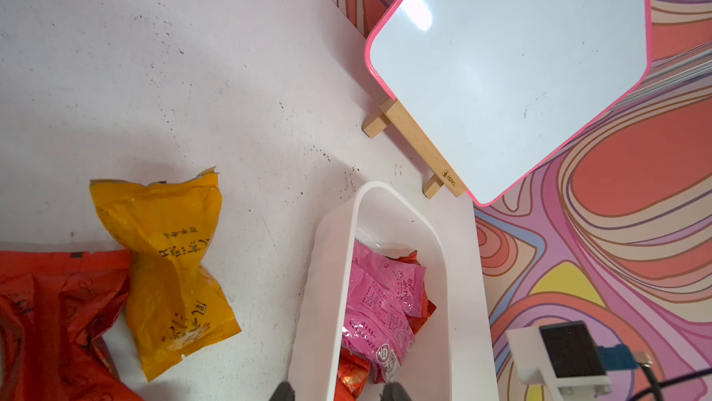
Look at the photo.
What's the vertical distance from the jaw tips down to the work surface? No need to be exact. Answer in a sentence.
The tool tip's height over the work surface is 12 cm.
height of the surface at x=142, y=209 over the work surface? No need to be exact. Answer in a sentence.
Relative to the work surface, the height of the surface at x=142, y=209 is 5 cm.
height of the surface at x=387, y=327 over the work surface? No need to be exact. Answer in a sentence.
Measured up from the work surface, the surface at x=387, y=327 is at 5 cm.
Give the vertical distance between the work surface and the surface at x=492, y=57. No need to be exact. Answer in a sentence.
Measured up from the work surface, the surface at x=492, y=57 is at 15 cm.
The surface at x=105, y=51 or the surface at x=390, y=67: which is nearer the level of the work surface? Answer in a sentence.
The one that's lower is the surface at x=105, y=51.
